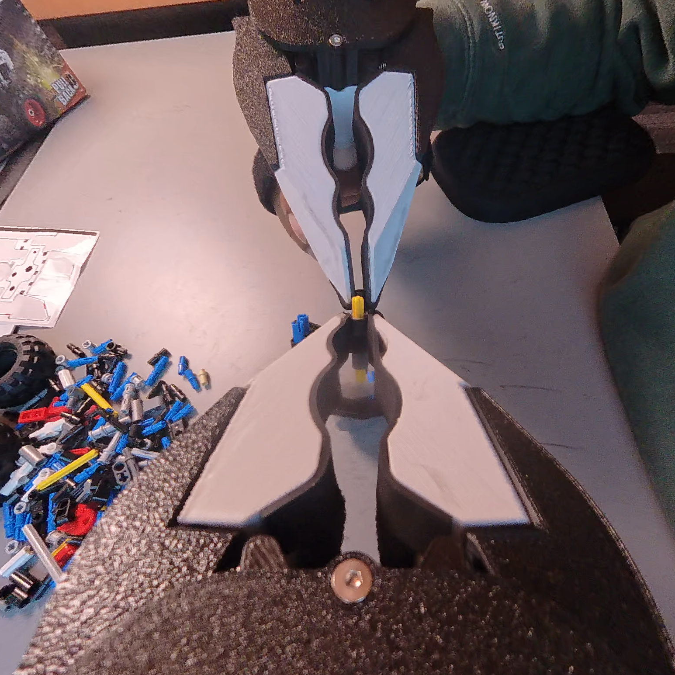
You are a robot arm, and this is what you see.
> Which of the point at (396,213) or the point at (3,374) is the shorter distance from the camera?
the point at (396,213)
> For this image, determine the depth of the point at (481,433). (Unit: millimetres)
~79 millimeters
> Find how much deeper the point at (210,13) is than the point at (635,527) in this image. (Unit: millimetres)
~347 millimeters
